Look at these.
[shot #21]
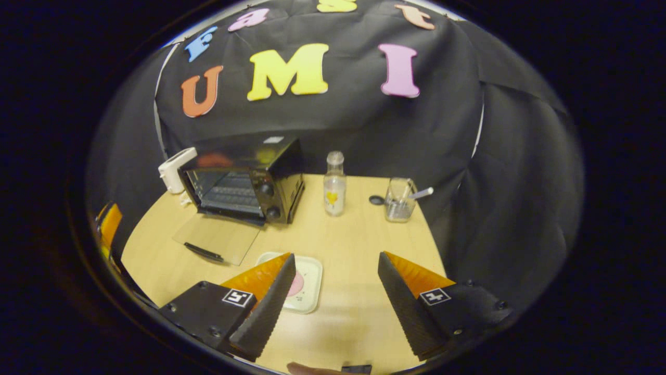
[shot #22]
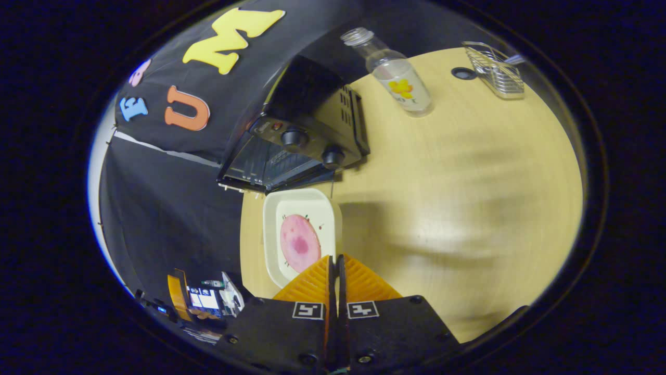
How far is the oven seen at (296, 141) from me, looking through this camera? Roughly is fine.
0.20 meters
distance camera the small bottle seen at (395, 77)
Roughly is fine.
0.16 meters
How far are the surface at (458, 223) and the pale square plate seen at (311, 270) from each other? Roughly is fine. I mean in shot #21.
0.80 meters
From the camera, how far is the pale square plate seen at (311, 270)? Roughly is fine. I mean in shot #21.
0.33 meters
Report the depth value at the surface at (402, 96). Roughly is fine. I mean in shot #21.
0.53 meters
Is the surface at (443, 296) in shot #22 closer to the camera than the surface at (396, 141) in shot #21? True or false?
True
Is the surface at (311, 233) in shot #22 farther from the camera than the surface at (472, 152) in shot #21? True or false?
False
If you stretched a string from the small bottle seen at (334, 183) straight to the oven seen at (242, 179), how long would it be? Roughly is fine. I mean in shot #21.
0.36 meters
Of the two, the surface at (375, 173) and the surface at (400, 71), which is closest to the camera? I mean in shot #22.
The surface at (400, 71)
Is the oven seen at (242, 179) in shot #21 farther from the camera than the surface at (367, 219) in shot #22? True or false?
True
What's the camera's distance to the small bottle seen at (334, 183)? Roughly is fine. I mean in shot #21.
0.43 meters
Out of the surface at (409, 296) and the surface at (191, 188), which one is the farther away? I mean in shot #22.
The surface at (191, 188)
